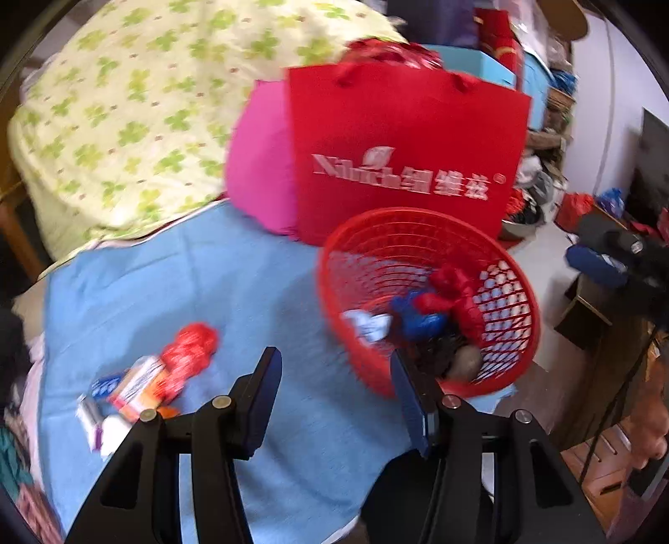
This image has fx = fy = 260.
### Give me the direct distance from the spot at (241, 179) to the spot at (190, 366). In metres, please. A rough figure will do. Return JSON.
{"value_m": 0.41}

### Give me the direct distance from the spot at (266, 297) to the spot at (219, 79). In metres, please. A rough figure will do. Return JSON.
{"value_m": 0.75}

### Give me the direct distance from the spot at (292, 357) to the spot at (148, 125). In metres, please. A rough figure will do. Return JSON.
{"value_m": 1.00}

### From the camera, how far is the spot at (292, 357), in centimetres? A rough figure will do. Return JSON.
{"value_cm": 34}

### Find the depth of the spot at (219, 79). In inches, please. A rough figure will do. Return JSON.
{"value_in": 22}

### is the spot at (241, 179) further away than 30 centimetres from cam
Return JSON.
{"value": true}

